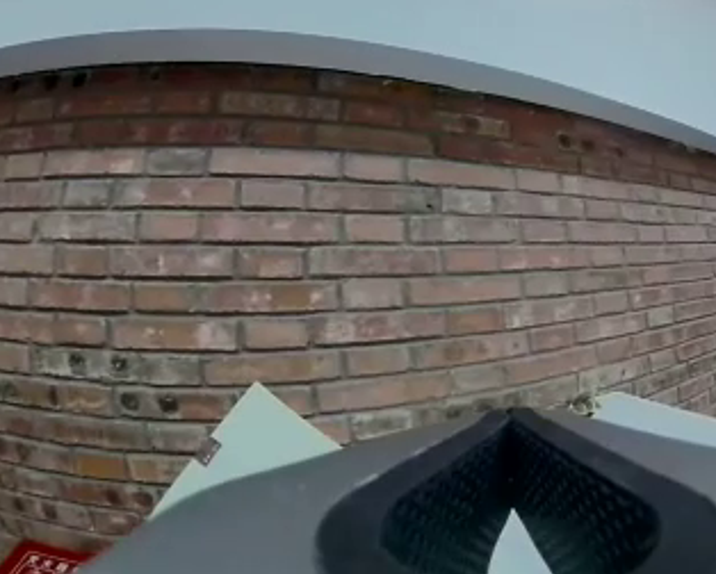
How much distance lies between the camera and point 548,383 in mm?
639

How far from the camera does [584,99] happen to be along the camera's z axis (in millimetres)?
541

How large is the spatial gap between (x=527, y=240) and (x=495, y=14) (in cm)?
47.3

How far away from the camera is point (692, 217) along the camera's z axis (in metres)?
0.672

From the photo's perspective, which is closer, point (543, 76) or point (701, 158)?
point (543, 76)

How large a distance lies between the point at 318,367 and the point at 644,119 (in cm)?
90.7

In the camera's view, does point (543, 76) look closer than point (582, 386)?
Yes

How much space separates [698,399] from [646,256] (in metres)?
0.495

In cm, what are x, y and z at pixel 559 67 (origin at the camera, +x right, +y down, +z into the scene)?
(36.7, -44.0, 50.9)

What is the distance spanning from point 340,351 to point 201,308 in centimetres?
24.3

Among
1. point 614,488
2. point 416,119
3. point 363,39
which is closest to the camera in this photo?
point 614,488

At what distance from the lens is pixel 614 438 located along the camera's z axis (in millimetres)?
72

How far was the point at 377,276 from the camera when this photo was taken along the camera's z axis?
0.630 meters

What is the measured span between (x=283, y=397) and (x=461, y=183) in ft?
1.664

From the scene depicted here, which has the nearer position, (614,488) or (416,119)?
(614,488)

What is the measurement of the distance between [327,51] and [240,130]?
210 millimetres

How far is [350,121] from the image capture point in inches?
24.75

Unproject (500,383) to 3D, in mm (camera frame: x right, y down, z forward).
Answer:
(265, 199, 635)

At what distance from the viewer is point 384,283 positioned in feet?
2.065

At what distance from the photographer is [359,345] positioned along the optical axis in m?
0.626

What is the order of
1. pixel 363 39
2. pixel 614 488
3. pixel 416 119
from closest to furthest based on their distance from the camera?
pixel 614 488, pixel 363 39, pixel 416 119

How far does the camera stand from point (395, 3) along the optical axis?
19.42 inches

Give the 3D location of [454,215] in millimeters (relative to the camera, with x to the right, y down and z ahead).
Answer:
(180, -137, 638)
